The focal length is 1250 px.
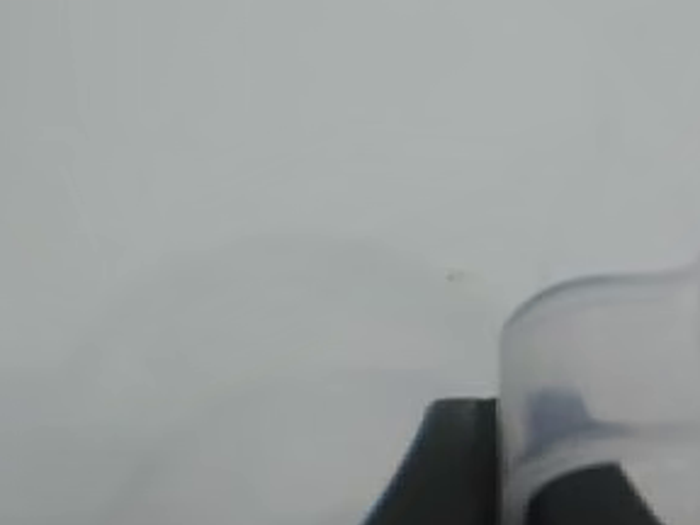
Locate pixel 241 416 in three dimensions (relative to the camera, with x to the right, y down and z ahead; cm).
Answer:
(-1.7, 2.5, 21.2)

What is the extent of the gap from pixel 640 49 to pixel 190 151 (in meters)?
0.095

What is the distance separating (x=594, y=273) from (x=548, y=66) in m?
0.054

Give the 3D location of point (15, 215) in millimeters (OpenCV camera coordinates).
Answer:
(-61, -9, 244)

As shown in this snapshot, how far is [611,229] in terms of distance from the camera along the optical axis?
0.752ft

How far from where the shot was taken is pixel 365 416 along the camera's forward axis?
210 mm

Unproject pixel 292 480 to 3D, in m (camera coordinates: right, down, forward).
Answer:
(-0.009, 0.034, 0.204)

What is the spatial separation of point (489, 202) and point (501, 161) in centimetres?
1.1

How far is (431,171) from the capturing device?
0.793 ft

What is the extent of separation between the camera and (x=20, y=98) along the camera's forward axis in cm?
26.4

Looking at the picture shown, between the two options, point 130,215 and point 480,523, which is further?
point 130,215

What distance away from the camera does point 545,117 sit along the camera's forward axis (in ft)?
0.814

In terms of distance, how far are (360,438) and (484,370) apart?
0.024 meters

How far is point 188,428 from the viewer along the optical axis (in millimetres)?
211

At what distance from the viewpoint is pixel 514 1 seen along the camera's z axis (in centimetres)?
27.1

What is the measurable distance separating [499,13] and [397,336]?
3.43 inches

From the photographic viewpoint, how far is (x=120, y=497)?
205 mm

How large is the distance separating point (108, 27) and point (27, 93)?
24mm

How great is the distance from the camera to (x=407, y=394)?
212 millimetres

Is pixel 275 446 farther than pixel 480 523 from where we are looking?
Yes
